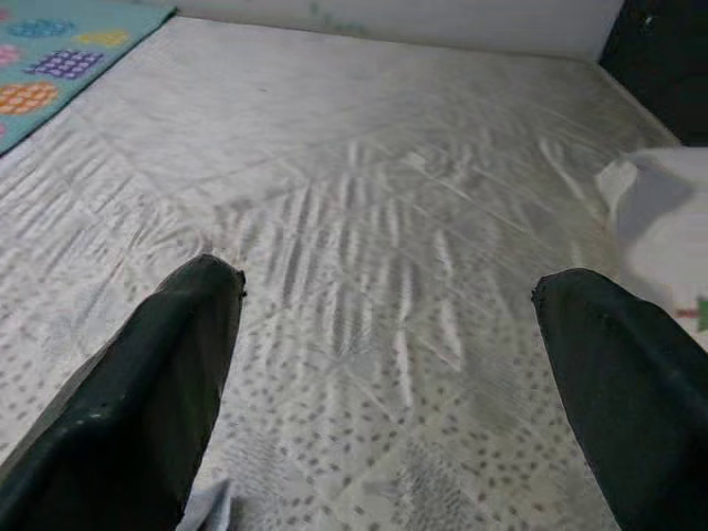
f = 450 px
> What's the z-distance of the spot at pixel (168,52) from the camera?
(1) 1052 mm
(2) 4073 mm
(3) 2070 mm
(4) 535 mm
(1)
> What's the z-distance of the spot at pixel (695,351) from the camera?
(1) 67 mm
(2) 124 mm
(1)
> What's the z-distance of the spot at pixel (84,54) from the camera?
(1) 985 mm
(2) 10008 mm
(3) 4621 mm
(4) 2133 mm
(1)
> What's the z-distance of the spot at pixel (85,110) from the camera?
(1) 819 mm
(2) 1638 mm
(1)
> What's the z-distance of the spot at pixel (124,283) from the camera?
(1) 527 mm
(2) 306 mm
(1)
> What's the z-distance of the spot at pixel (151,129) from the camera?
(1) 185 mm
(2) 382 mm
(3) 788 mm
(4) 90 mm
(3)
